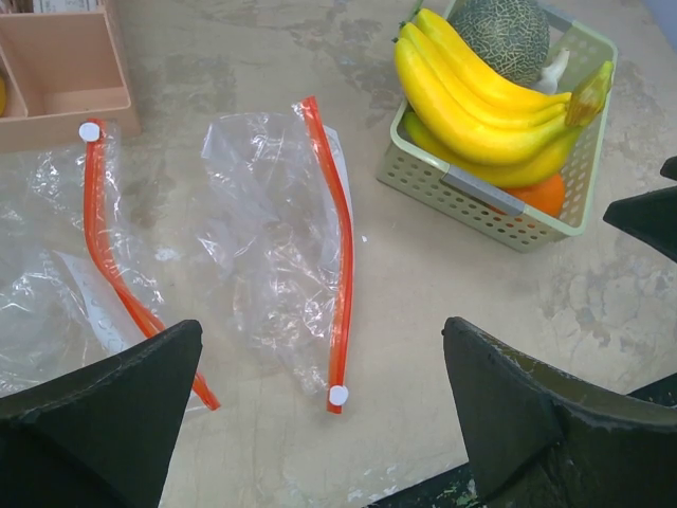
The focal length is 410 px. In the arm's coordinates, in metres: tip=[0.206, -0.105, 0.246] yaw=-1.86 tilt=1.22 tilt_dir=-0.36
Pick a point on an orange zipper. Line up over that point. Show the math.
Orange zipper: at (97, 238)
Going straight down, the gripper lands at: (276, 384)
Offset right in the image ~ -0.147 m
Offset up in the image ~ 0.099 m
Image right, in the arm's axes = (cos(yaw), sin(yaw)) = (cos(-1.86), sin(-1.86)) = (-0.285, -0.958)
Image up, in the arm's axes = (-sin(yaw), cos(yaw)) = (0.958, -0.285)
Move = offset right * image right + offset up * image up = -0.147 * (-0.285, -0.958) + 0.099 * (0.958, -0.285) = (0.137, 0.113) m
New position = tip + move = (0.206, -0.105) + (0.137, 0.113) = (0.343, 0.008) m
Distance to move = sqrt(0.137**2 + 0.113**2) = 0.178 m
Lined up before the move (within 0.02 m)? 0.178 >= 0.02, so no
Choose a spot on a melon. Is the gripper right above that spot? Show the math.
Melon: at (506, 32)
Going straight down, the gripper lands at: (276, 384)
Offset right in the image ~ 0.200 m
Offset up in the image ~ 0.330 m
Image right, in the arm's axes = (cos(yaw), sin(yaw)) = (cos(-1.86), sin(-1.86)) = (-0.285, -0.958)
Image up, in the arm's axes = (-sin(yaw), cos(yaw)) = (0.958, -0.285)
Move = offset right * image right + offset up * image up = 0.200 * (-0.285, -0.958) + 0.330 * (0.958, -0.285) = (0.259, -0.286) m
New position = tip + move = (0.206, -0.105) + (0.259, -0.286) = (0.465, -0.391) m
Distance to move = sqrt(0.259**2 + (-0.286)**2) = 0.386 m
Lined up (within 0.02 m)? 0.386 >= 0.02, so no
